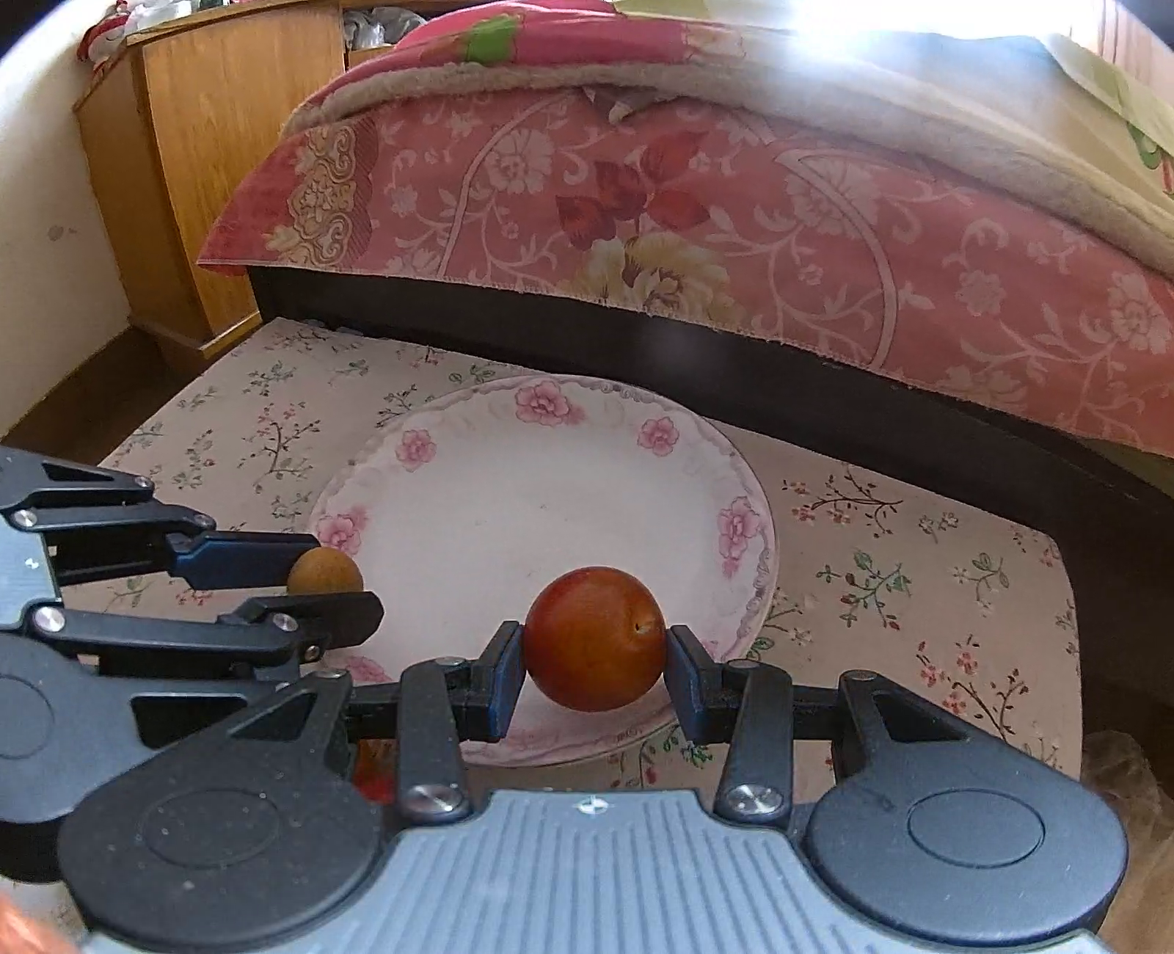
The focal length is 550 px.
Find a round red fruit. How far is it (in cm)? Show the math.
Pixel: (595, 637)
Endpoints: (593, 566), (593, 712)
Apparent size = 712 - 566 = 146 px
Actual size: about 3.7 cm
Depth = focal length * actual size / apparent size = 550 * 3.7 / 146 = 13.9 cm
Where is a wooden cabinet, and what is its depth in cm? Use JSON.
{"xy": [199, 162], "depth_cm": 48.4}
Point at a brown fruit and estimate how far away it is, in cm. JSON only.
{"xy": [327, 573], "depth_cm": 15.5}
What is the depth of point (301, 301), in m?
0.369
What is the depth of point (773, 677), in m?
0.092
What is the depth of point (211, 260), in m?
0.327
